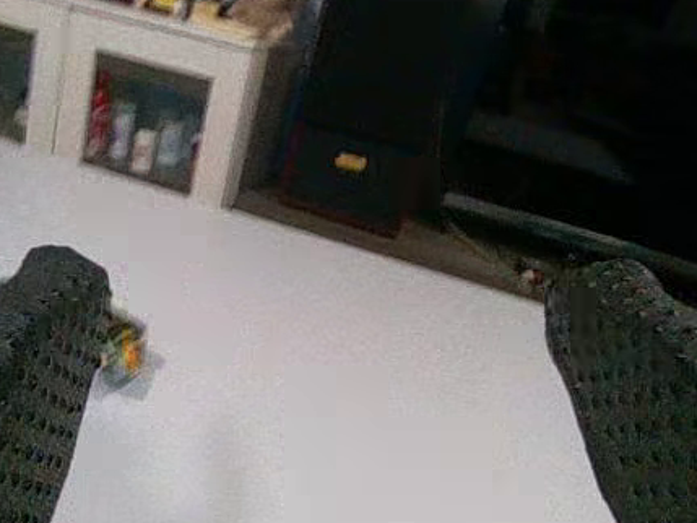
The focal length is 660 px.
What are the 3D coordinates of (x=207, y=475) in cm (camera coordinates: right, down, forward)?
(-7.5, 11.2, 34.7)

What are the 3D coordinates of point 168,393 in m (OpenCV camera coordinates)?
(-0.112, 0.082, 0.402)

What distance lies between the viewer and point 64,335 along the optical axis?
0.077 meters

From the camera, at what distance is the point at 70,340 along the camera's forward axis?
79mm

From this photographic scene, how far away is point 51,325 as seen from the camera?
7.2cm

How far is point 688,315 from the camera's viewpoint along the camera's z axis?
0.081 metres

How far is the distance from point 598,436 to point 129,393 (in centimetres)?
34.7

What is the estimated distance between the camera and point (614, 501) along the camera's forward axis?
89 mm

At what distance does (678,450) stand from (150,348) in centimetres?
40.7

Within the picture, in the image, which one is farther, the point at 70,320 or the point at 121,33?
the point at 121,33

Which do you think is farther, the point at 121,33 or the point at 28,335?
the point at 121,33

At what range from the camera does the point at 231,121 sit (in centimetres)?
113.0

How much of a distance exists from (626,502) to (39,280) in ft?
0.252

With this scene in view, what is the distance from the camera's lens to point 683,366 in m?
0.075

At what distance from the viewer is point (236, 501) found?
13.21 inches

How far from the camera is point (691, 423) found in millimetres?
74

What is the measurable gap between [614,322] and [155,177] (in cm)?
122.1

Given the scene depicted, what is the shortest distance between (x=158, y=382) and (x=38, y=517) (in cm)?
34.8

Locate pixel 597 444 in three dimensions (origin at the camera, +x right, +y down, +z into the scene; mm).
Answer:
(33, 24, 93)

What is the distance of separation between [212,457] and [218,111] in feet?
2.843
